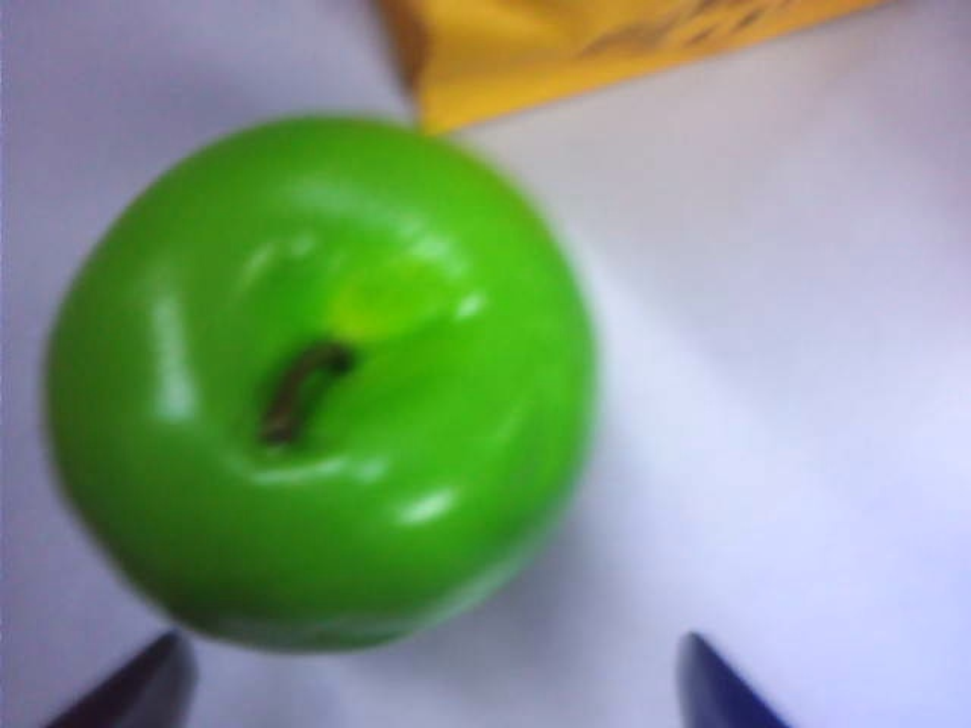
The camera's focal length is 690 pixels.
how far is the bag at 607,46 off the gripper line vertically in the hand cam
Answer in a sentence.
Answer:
On the wrist cam picture, the bag at 607,46 is away from where the fingers aim, vertically, by 6.7 cm up.
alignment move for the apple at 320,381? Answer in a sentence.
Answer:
For the TCP to aim directly at the apple at 320,381, the required in-plane correction is 1.4 cm to the left and 3.4 cm up.
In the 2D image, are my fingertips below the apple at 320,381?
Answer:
Yes.
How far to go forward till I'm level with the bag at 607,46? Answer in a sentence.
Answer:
Along where the gripper points, the separation between its tips and the bag at 607,46 is 10.3 cm.
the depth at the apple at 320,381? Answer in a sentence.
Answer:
The camera is separated from the apple at 320,381 by 9.0 cm.
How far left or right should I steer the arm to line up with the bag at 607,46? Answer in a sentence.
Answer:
To be in line with the bag at 607,46, the fingertips should slide 3.2 cm to the right.
